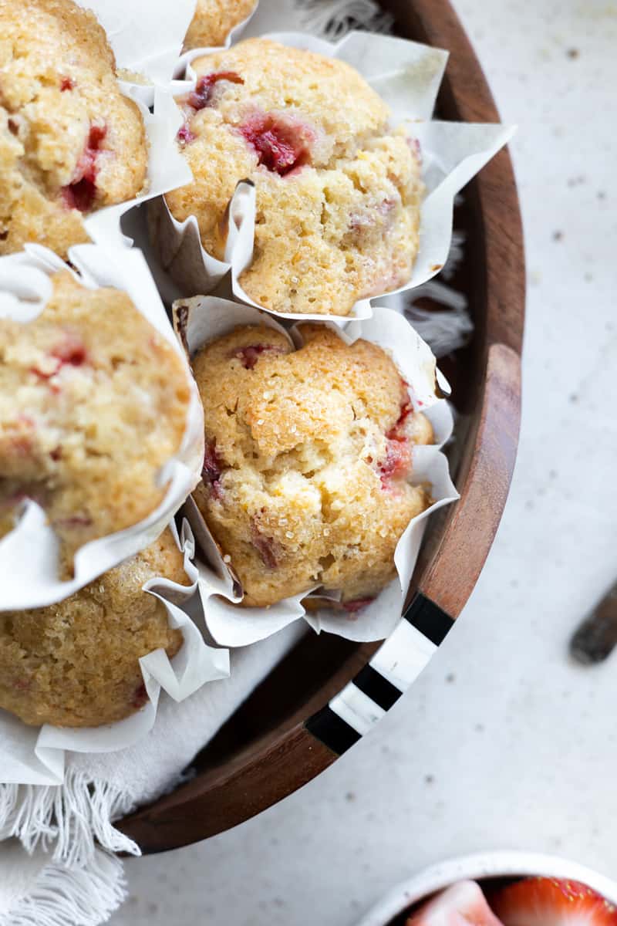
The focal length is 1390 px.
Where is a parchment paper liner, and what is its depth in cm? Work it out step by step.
Pixel: (411, 109)
Edges: (177, 282), (502, 126)
Size in the image = √((502 − 177)² + (282 − 126)²) = 361 px
True size ≈ 9.8 cm
Depth = focal length × true size / size in the image = 1390 × 9.8 / 361 = 37.7 cm
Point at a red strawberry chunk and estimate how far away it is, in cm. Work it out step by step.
Pixel: (85, 173)
Edges: (75, 208), (99, 125)
Size in the image = √((99 − 75)² + (208 − 125)²) = 86 px
True size ≈ 2.0 cm
Depth = focal length × true size / size in the image = 1390 × 2.0 / 86 = 32.3 cm
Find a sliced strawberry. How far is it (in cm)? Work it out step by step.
Pixel: (213, 469)
Edges: (209, 441), (216, 497)
Size in the image = √((216 − 209)² + (497 − 441)²) = 56 px
True size ≈ 1.4 cm
Depth = focal length × true size / size in the image = 1390 × 1.4 / 56 = 34.7 cm
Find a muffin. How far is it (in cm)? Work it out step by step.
Pixel: (307, 463)
Edges: (279, 332), (348, 610)
Size in the image = √((348 − 279)² + (610 − 332)²) = 286 px
True size ≈ 7.2 cm
Depth = focal length × true size / size in the image = 1390 × 7.2 / 286 = 35.0 cm
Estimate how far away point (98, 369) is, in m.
0.296
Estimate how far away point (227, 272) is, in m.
0.351
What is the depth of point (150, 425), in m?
0.294
